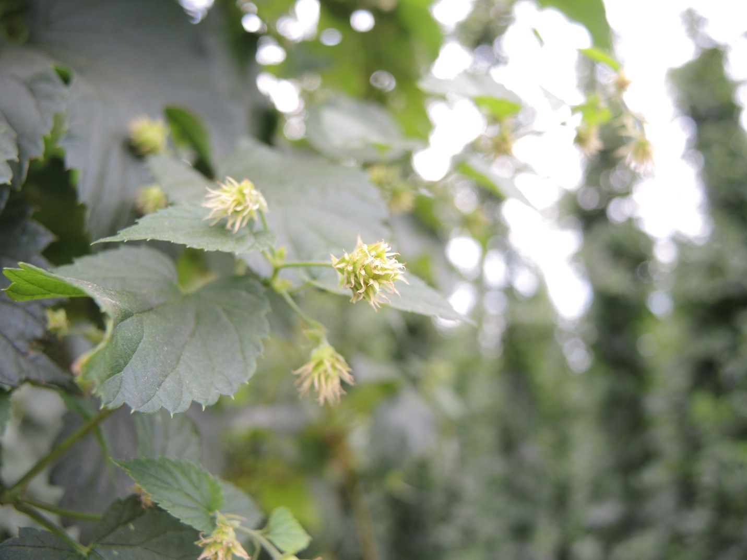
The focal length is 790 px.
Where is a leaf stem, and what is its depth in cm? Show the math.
Location: (59, 509)
Edge pixels: (18, 499), (100, 520)
Apparent span = sqrt((100 - 18)^2 + (520 - 499)^2) = 85 px
Actual span ≈ 2.3 cm
Depth = focal length * actual span / apparent span = 790 * 2.3 / 85 = 21.4 cm
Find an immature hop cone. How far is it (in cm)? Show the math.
Location: (370, 272)
Edge pixels: (331, 255), (407, 283)
Apparent span = sqrt((407 - 331)^2 + (283 - 255)^2) = 81 px
Actual span ≈ 1.9 cm
Depth = focal length * actual span / apparent span = 790 * 1.9 / 81 = 18.5 cm
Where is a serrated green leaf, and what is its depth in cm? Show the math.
Location: (165, 330)
Edge pixels: (13, 272), (255, 364)
Apparent span = sqrt((255 - 13)^2 + (364 - 272)^2) = 259 px
Actual span ≈ 6.2 cm
Depth = focal length * actual span / apparent span = 790 * 6.2 / 259 = 18.9 cm
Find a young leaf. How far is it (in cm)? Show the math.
Location: (194, 230)
Edge pixels: (95, 241), (273, 239)
Apparent span = sqrt((273 - 95)^2 + (241 - 239)^2) = 178 px
Actual span ≈ 4.3 cm
Depth = focal length * actual span / apparent span = 790 * 4.3 / 178 = 19.1 cm
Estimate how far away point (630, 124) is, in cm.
26.5
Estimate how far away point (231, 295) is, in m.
0.206
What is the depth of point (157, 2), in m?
0.289
